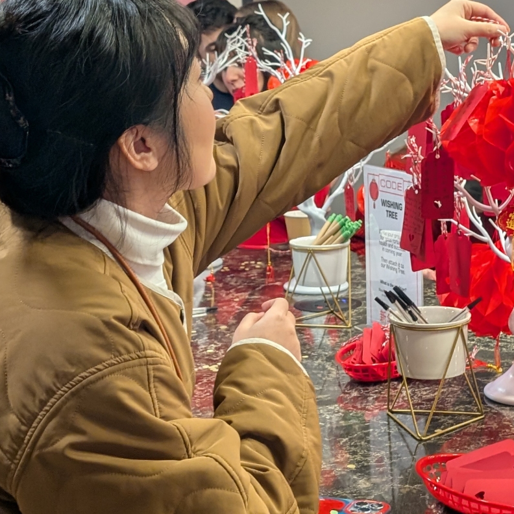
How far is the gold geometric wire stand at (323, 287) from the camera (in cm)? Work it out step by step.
Edge pixels: (312, 236), (312, 328)
Real size parallel to the image plane ~ 21.0 cm
Size in pixels = 328 - 236 = 92 px
Focal length ~ 800 px
Distance from the camera = focal length * real size / size in pixels = 800 * 21.0 / 92 = 182.6 cm
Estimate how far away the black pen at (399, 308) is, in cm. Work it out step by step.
Edge pixels: (387, 290), (414, 322)
Real size parallel to the image plane ~ 6.6 cm
Size in pixels = sqrt((414 - 387)**2 + (322 - 290)**2) = 42 px
Distance from the camera = focal length * real size / size in pixels = 800 * 6.6 / 42 = 125.7 cm
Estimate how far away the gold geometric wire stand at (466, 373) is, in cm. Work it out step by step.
Edge pixels: (436, 329), (435, 437)
Real size parallel to the image plane ~ 16.2 cm
Size in pixels = sqrt((436 - 435)**2 + (437 - 329)**2) = 108 px
Distance from the camera = focal length * real size / size in pixels = 800 * 16.2 / 108 = 120.0 cm
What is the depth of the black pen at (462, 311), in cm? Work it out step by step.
Edge pixels: (448, 322), (481, 297)
Real size parallel to the image plane ~ 6.5 cm
Size in pixels = sqrt((481 - 448)**2 + (322 - 297)**2) = 41 px
Distance from the camera = focal length * real size / size in pixels = 800 * 6.5 / 41 = 126.8 cm
